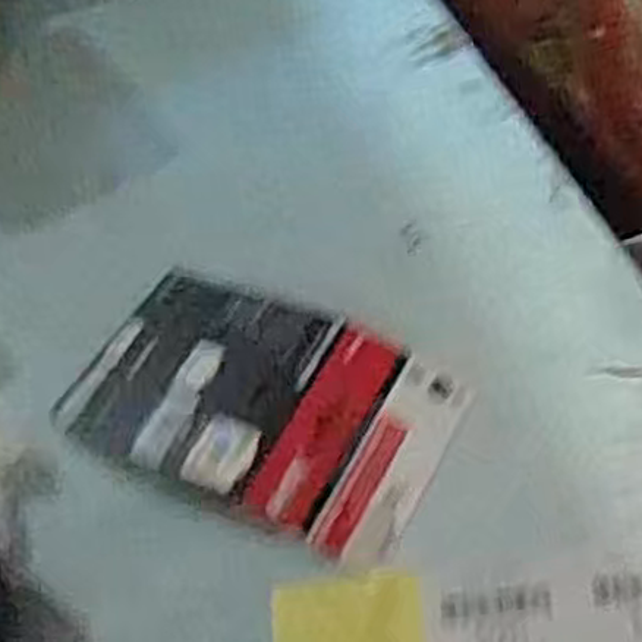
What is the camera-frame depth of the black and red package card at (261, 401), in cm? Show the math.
Opposite edges: (111, 334), (429, 487)
Real span parallel to the image plane ≈ 15.9 cm
Span in the image = sqrt((429 - 111)^2 + (487 - 334)^2) = 353 px
Focal length ≈ 1090 px
Distance = focal length * real span / span in the image = 1090 * 15.9 / 353 = 49.1 cm
